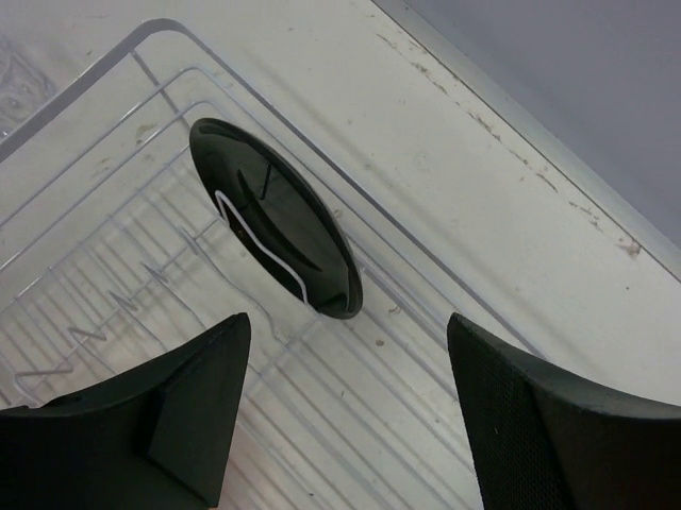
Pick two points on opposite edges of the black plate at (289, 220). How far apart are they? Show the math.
True size ~ 13.9 cm
Edge pixels: (199, 120), (356, 313)
Size in the image = sqrt((356 - 199)**2 + (313 - 120)**2) = 249 px
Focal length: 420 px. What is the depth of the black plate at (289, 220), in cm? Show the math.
Depth = focal length * true size / size in the image = 420 * 13.9 / 249 = 23.4 cm
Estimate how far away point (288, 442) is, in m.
0.310
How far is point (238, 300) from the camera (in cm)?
32.9
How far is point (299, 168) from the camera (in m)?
0.351
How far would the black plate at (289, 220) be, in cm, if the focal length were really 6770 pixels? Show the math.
Depth = focal length * true size / size in the image = 6770 * 13.9 / 249 = 377.9 cm
